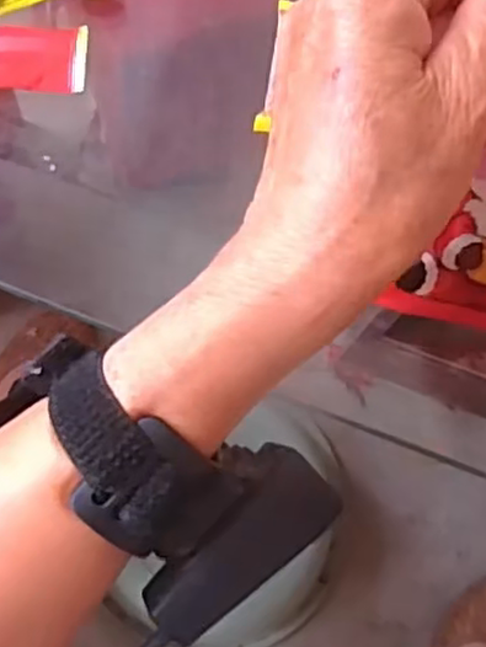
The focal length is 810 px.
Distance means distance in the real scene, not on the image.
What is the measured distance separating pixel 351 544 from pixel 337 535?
0.014 m

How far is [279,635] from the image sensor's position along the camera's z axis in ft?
2.503

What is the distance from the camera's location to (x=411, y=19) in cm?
22.1

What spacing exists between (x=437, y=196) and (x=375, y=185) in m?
0.018

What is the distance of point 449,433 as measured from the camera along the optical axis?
808mm

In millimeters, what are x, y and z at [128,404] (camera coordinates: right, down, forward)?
(-33, 22, 228)

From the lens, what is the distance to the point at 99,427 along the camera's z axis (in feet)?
0.742

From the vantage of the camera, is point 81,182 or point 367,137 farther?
point 81,182

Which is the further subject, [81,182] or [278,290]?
[81,182]

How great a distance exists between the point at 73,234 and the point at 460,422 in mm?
555

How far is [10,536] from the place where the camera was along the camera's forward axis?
0.228m

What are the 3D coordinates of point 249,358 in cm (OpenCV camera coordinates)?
(0.1, 0.9, 22.6)

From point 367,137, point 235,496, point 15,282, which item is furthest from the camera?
point 15,282

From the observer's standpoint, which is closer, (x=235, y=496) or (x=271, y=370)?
(x=271, y=370)

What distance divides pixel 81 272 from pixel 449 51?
0.187m

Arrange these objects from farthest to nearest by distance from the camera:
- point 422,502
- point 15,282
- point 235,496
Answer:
point 422,502, point 15,282, point 235,496

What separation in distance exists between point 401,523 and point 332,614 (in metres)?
0.104

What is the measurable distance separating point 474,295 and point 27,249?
0.183 meters

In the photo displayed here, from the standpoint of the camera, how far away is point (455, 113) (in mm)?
224

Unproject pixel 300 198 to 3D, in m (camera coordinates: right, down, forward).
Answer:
(0.016, -0.035, 0.226)

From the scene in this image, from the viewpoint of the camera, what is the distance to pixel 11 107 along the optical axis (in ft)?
1.144

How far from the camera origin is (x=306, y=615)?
76.3 cm

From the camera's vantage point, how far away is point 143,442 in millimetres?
227
